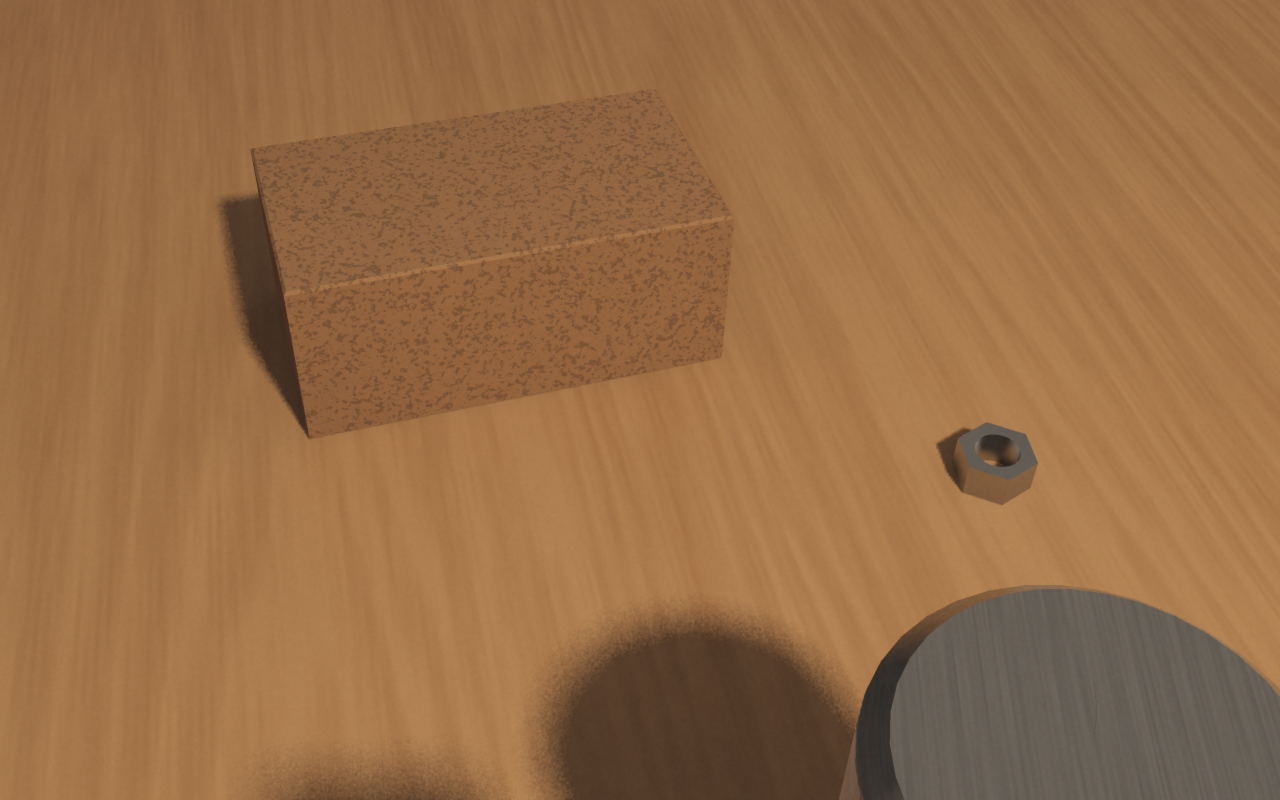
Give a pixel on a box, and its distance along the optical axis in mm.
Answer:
(492, 257), 381 mm

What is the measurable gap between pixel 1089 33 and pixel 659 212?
27.2 cm

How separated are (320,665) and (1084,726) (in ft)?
0.674

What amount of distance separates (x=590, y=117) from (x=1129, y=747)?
0.281 meters

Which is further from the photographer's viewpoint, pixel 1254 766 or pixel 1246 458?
pixel 1246 458

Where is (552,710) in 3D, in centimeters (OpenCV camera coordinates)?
(-2.1, 7.3, 34.2)

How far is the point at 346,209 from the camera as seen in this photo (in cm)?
39.4

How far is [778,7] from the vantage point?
1.936 ft

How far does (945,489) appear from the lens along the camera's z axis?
398mm

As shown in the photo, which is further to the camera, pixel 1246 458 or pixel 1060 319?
pixel 1060 319

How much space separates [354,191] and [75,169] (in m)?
0.149

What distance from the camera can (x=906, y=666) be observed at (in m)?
0.205

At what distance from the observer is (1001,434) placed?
1.309ft

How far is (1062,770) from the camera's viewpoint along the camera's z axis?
19.3 centimetres

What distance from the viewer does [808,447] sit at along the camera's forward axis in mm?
408

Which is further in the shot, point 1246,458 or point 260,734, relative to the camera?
point 1246,458

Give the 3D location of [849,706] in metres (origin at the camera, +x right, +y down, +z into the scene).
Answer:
(0.050, 0.073, 0.345)

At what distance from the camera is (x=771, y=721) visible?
1.120ft
